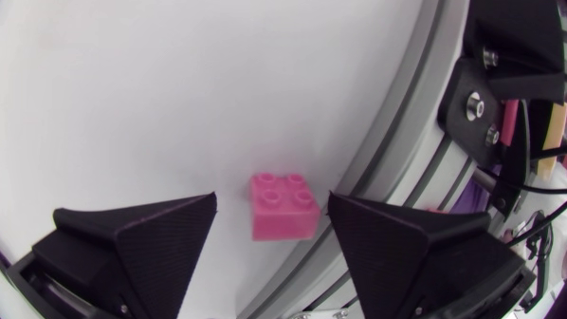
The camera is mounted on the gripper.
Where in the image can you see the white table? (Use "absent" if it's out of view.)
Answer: [167, 83]
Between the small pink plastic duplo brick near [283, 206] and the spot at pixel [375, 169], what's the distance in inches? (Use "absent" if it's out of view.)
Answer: About 2.0 inches
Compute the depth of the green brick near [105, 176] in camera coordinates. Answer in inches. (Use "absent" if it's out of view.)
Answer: absent
